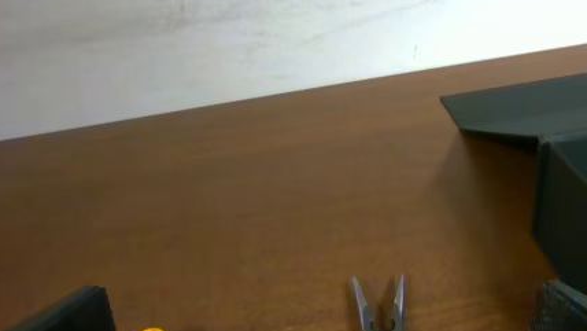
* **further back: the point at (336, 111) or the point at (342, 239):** point at (336, 111)
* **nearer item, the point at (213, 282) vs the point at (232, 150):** point at (213, 282)
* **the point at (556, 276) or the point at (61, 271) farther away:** point at (61, 271)
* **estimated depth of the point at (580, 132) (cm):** 27.8
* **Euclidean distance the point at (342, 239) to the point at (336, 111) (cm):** 22.9
